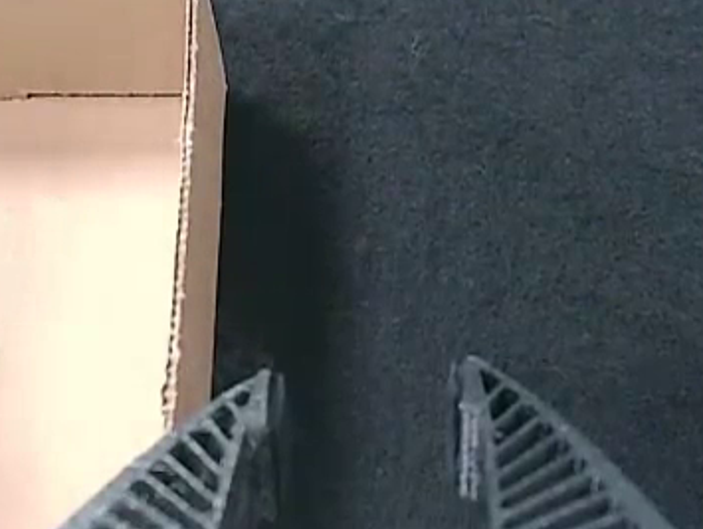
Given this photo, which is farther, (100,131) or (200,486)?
(100,131)

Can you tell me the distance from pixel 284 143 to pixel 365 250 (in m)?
0.037

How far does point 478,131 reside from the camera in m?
0.231

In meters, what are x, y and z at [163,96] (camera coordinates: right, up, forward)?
(-0.048, 0.043, 0.232)

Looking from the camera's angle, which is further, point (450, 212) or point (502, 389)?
point (450, 212)

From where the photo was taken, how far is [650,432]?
0.194 meters

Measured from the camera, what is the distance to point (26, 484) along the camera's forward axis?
0.191 m

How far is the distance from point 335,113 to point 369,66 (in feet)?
0.058

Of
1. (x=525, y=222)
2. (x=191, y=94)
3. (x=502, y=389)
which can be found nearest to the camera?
(x=502, y=389)

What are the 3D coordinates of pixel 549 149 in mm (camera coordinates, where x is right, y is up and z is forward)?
(50, 29, 228)

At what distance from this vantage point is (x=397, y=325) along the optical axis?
0.208m

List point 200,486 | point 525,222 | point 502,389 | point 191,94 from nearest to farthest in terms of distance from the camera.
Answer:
1. point 200,486
2. point 502,389
3. point 191,94
4. point 525,222

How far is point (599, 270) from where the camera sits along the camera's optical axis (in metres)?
0.212

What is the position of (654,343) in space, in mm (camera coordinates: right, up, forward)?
(69, -18, 203)

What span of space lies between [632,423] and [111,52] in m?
0.147

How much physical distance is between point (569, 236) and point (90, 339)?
115 millimetres

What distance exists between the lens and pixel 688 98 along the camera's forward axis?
23.3 cm

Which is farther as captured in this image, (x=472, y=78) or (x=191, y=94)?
(x=472, y=78)

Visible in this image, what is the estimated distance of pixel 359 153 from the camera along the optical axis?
0.229m

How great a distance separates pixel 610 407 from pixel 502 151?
70mm

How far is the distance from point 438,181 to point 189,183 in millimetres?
73

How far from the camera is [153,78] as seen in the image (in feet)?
0.737

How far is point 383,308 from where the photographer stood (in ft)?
0.689
